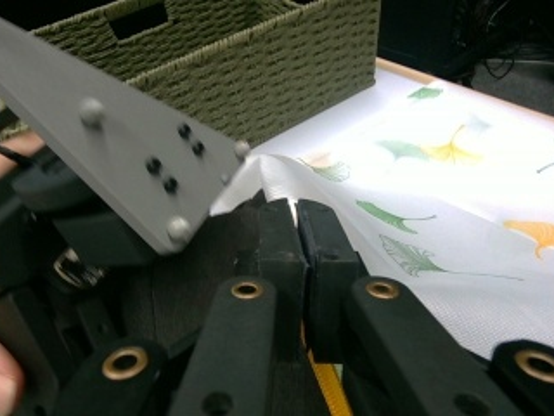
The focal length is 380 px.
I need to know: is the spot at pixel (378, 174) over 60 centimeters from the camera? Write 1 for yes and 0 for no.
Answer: 0
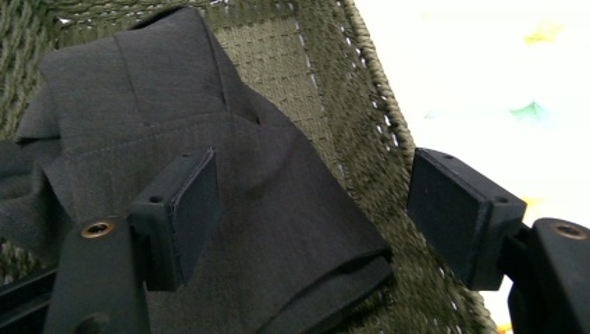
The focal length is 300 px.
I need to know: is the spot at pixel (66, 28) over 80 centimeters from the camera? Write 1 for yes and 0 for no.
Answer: 0
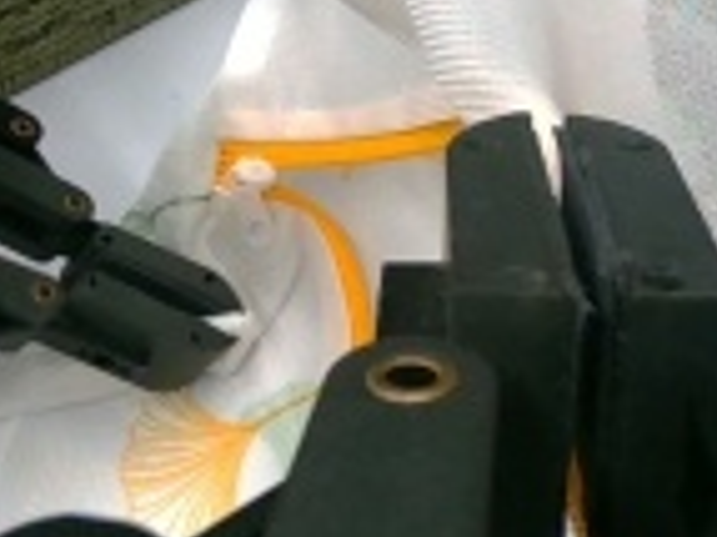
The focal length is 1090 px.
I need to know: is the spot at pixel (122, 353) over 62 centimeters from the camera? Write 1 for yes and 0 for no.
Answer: 0
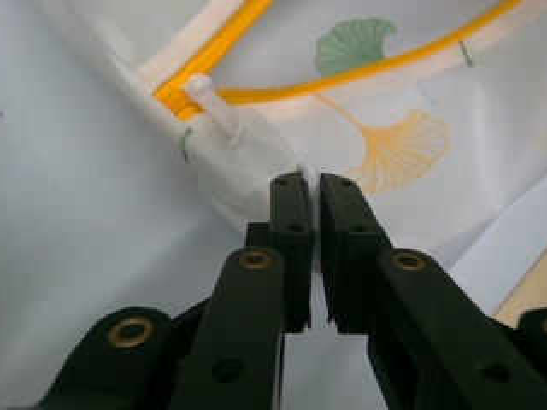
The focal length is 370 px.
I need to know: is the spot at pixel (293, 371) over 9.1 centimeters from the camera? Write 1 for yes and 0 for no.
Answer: 1
